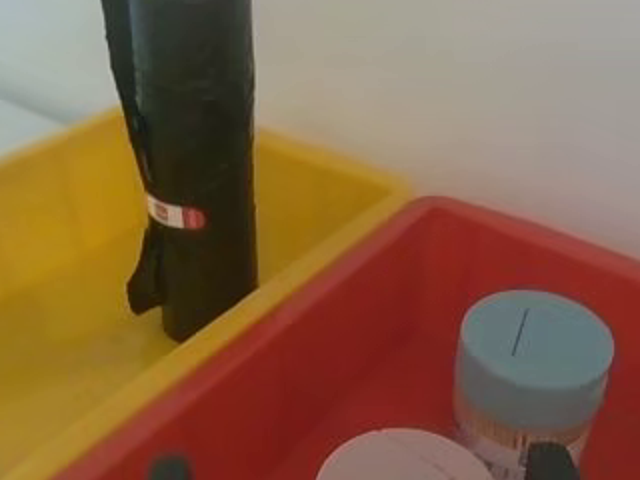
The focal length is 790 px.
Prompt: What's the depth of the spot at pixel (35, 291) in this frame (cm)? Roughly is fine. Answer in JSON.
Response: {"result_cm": 40}

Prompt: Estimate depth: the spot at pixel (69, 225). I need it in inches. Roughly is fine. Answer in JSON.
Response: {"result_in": 16}

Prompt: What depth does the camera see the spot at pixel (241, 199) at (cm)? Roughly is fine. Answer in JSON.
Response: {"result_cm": 33}

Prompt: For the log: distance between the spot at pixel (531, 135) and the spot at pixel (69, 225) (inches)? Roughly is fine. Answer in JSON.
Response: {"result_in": 9}

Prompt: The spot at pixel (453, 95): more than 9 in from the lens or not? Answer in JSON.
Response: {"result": true}

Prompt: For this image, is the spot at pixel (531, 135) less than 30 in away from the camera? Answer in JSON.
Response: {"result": true}

